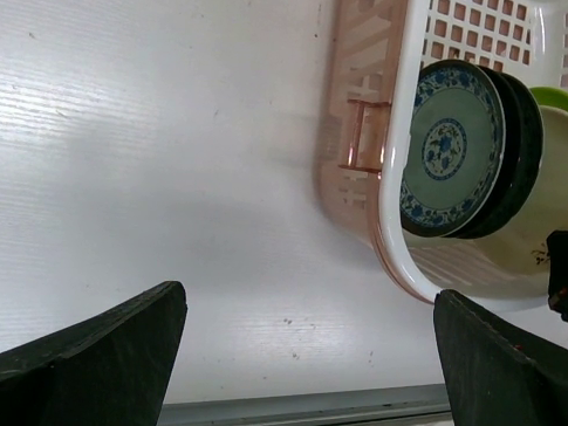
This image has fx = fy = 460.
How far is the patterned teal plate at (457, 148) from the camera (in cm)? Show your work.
Physical size ≈ 13.9 cm
Edges: (441, 234), (469, 63)
Apparent size = √((469 - 441)² + (234 - 63)²) = 173 px
Distance from the camera = focal length × physical size / apparent size = 460 × 13.9 / 173 = 37.0 cm
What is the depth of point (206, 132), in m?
0.40
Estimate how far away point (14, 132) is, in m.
0.34
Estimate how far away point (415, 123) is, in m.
0.42
